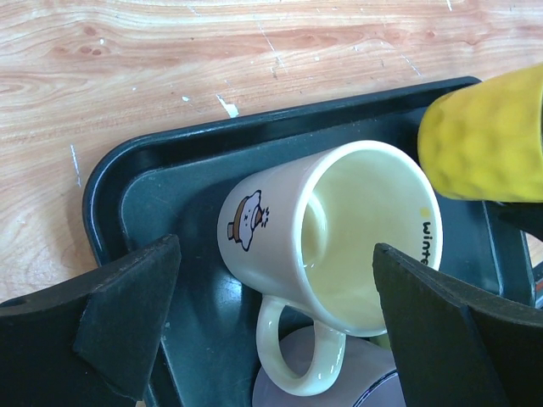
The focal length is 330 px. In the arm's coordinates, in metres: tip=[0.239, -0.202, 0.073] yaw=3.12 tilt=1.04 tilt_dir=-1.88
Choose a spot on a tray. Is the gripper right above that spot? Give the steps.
Tray: at (165, 182)
Spot straight below the gripper: (275, 247)
Offset right in the image ~ -0.042 m
Offset up in the image ~ 0.034 m
Image right, in the arm's axes = (cos(yaw), sin(yaw)) = (cos(3.12), sin(3.12)) = (-1.000, 0.022)
Image up, in the arm's axes = (-sin(yaw), cos(yaw)) = (-0.022, -1.000)
Move = offset right * image right + offset up * image up = -0.042 * (-1.000, 0.022) + 0.034 * (-0.022, -1.000) = (0.041, -0.035) m
Target = tip + move = (0.239, -0.202) + (0.041, -0.035) = (0.280, -0.237) m
Distance to move = sqrt(0.041**2 + (-0.035)**2) = 0.054 m
Lined up (within 0.02 m)? 0.054 >= 0.02, so no
